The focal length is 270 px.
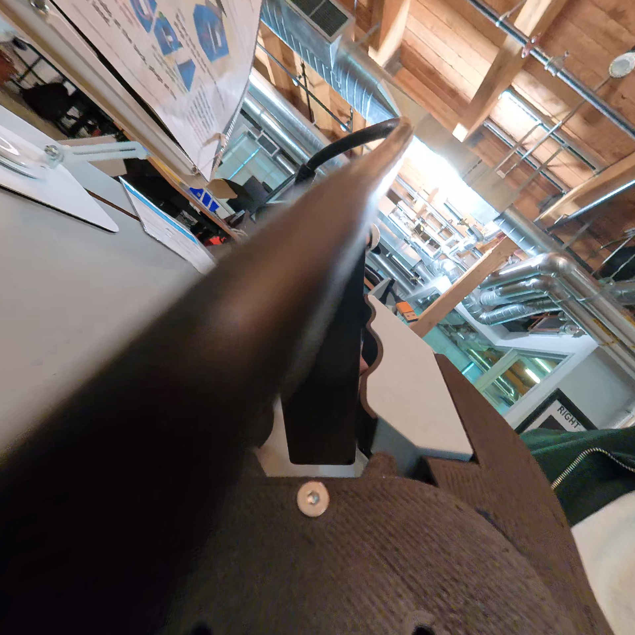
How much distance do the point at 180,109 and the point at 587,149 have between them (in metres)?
3.45

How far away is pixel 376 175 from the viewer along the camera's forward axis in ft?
0.26

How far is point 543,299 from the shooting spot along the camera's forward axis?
3.06 m

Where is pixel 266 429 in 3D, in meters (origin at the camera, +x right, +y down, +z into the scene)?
(-0.016, 0.034, 0.082)

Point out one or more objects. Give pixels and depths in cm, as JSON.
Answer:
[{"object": "green sleeve", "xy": [584, 457], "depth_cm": 30.9}, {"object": "orange plug", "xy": [407, 312], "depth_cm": 187.4}, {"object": "grey table", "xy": [68, 292], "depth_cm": 21.3}, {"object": "black USB hub", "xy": [326, 395], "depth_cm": 15.2}]

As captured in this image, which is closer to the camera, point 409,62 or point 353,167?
point 353,167

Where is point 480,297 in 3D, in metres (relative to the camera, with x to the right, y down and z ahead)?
(2.391, -0.289, 3.911)

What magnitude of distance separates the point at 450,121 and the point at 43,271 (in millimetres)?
3960

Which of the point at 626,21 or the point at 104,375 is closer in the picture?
the point at 104,375

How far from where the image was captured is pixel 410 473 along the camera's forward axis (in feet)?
0.22

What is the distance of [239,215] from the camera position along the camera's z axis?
4.20m

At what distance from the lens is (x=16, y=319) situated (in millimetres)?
160

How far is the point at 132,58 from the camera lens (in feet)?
0.78

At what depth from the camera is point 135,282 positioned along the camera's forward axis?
313 mm

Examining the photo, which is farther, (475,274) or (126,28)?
(475,274)

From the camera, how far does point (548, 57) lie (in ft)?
5.26

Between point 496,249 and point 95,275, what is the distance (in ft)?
11.55

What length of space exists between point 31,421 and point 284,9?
3.91 meters
